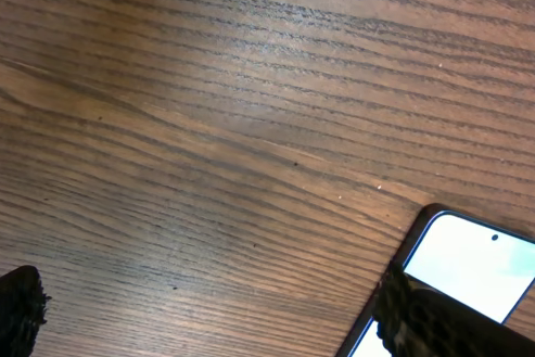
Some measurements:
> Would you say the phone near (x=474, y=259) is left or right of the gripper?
That's right.
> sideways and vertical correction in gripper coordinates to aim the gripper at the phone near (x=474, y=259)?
It's 5.2 inches to the right and 1.9 inches down in the gripper's frame.
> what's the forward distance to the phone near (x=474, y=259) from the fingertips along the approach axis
It's 2.6 inches.
